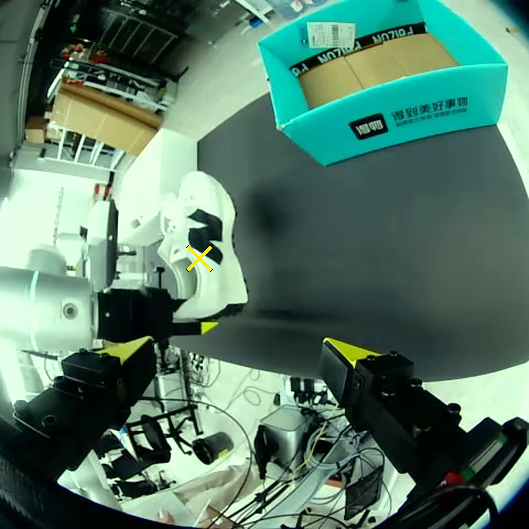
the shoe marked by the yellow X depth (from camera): 35.7 cm
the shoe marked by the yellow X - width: 13.5 cm
